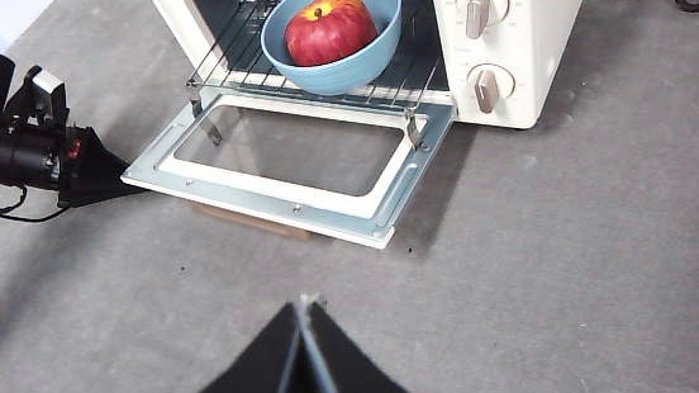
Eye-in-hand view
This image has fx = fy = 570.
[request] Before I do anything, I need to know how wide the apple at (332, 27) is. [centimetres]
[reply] Around 7.2 cm, I'd say.
